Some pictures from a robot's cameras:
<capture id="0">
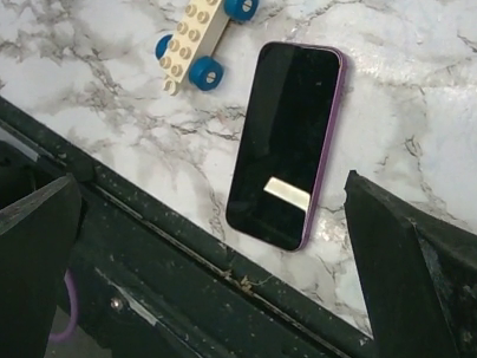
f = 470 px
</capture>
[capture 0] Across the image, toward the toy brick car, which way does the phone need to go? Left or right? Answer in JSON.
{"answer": "left"}
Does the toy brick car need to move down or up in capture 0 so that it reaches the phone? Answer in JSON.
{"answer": "down"}
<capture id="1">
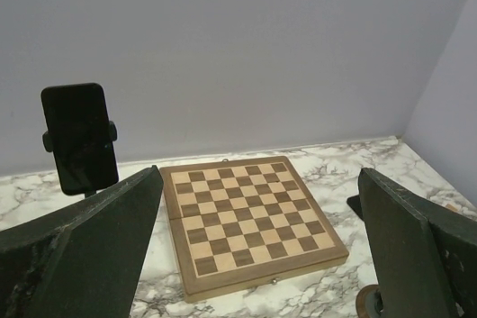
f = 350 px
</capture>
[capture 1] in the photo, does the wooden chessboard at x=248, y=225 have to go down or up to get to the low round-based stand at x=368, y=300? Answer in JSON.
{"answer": "down"}
